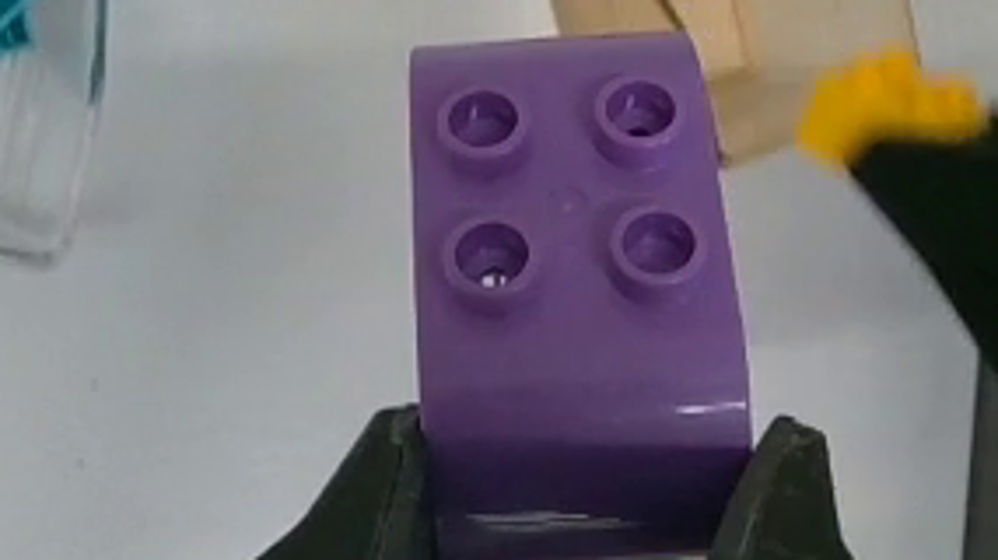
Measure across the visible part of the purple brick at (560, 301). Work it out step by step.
Actual size ~ 3.1 cm
Opposite edges: (417, 313), (734, 287)
Apparent size = sqrt((734 - 417)**2 + (313 - 287)**2) = 318 px
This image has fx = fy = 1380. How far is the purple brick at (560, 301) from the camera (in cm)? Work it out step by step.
Depth = focal length * actual size / apparent size = 1380 * 3.1 / 318 = 13.5 cm
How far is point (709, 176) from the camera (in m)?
0.140
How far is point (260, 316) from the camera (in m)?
0.364
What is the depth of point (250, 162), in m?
0.358
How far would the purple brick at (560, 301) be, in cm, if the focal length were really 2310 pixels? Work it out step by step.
Depth = focal length * actual size / apparent size = 2310 * 3.1 / 318 = 22.5 cm
